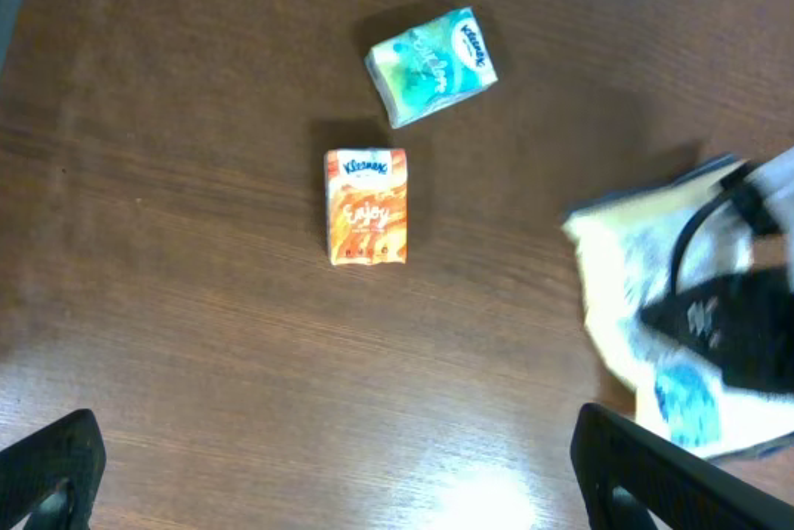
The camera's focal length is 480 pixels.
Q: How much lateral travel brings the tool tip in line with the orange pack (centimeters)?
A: 1.4 cm right to line up with the orange pack.
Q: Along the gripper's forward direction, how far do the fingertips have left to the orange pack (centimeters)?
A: Something like 23.3 cm.
